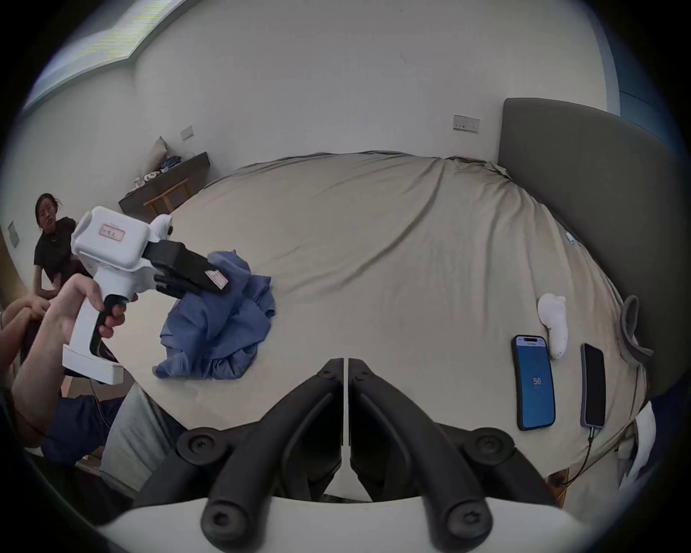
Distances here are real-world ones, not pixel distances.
(1) Between pixel (386, 345) and pixel (289, 130), how far is it?
Solution: Approximately 149.6 cm
(2) Of pixel (309, 208) and pixel (479, 394), which one is farther from the camera?
Solution: Pixel (309, 208)
(3) Tell me the distance from the viewpoint to pixel (196, 244).
Solution: Approximately 54.6 cm
(4) Please determine how far apart pixel (196, 244) and pixel (289, 404) are.
Solution: Approximately 68.4 cm
(5) How far from the camera would you say pixel (386, 345) is?
Solution: Approximately 27.2 cm
(6) How far does pixel (323, 346) sit from pixel (479, 394)?
Solution: Approximately 22.7 cm
(7) camera to pixel (289, 130) distance pls
Solution: Approximately 116.0 cm
